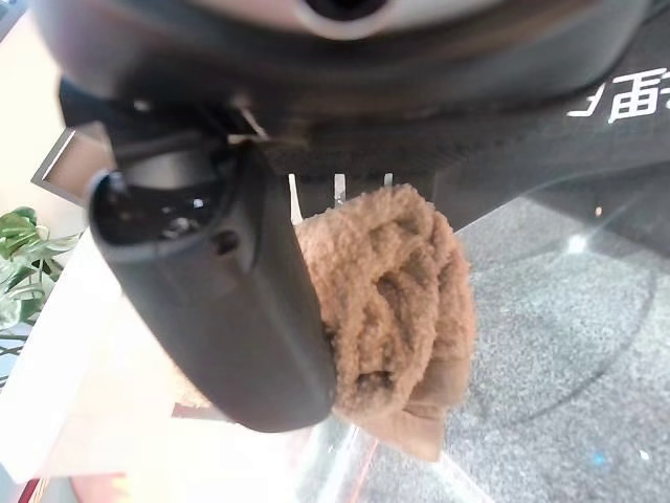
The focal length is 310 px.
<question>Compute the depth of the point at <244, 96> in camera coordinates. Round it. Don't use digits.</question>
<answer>two inches</answer>
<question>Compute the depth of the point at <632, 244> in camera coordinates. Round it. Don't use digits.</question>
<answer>sixteen inches</answer>
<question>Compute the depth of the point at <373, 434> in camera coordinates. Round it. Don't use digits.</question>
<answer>four inches</answer>
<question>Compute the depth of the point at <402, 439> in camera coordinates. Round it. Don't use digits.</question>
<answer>four inches</answer>
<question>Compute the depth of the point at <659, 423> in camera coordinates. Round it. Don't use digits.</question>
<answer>thirteen inches</answer>
